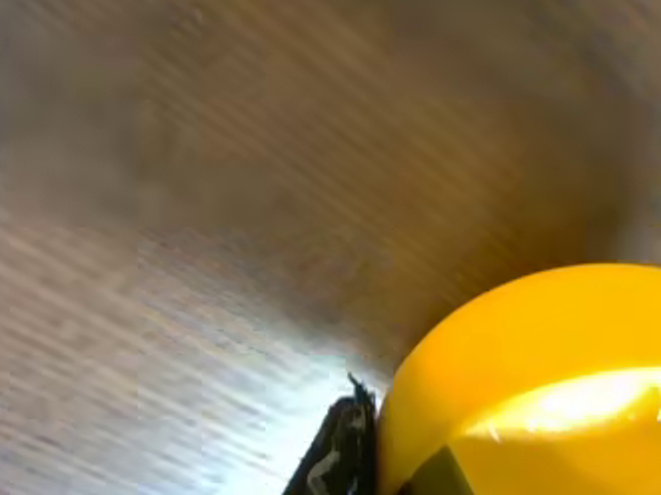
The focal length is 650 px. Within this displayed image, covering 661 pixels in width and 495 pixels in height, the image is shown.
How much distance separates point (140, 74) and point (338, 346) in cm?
5.1

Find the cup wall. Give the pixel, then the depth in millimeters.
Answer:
[632, 424], 101 millimeters

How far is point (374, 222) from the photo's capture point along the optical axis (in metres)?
0.099

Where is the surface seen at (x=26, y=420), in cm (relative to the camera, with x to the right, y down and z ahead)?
(-4.5, 2.6, 10.4)

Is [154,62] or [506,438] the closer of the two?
[154,62]

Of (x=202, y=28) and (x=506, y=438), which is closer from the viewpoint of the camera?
(x=202, y=28)

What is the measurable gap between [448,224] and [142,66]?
1.96 inches

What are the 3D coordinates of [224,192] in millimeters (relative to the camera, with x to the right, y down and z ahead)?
(-15, -8, 94)

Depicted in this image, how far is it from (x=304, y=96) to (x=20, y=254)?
44mm

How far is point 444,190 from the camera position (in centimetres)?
9.9

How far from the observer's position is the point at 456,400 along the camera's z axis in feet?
0.253

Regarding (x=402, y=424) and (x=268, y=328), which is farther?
(x=268, y=328)

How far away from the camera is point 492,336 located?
83mm

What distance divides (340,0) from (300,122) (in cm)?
1.7

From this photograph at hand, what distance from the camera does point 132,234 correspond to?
0.094 meters

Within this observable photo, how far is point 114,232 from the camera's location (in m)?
0.094

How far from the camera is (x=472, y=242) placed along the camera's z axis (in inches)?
4.07

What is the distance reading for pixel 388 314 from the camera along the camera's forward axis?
0.350 feet
